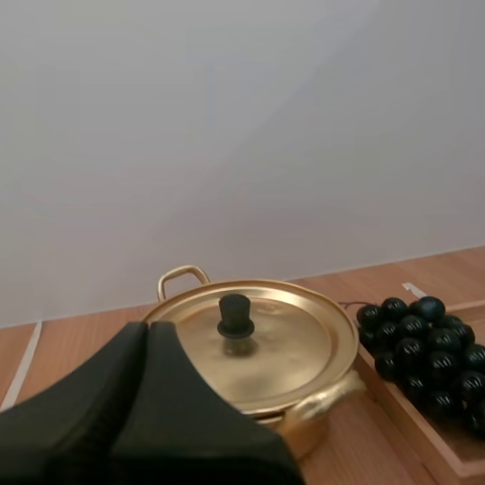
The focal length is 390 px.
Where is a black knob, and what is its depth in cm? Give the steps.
Location: (235, 325)
Endpoints: (235, 294), (235, 338)
Size in pixels = 338 - 294 = 44 px
Physical size ≈ 3.3 cm
Depth = focal length · physical size / size in pixels = 390 · 3.3 / 44 = 29.2 cm
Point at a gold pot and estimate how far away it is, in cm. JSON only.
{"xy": [287, 373], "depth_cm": 25.1}
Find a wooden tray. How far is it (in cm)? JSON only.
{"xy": [458, 460], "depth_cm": 23.4}
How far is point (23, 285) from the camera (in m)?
0.481
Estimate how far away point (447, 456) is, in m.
0.237
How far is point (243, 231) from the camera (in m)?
0.488
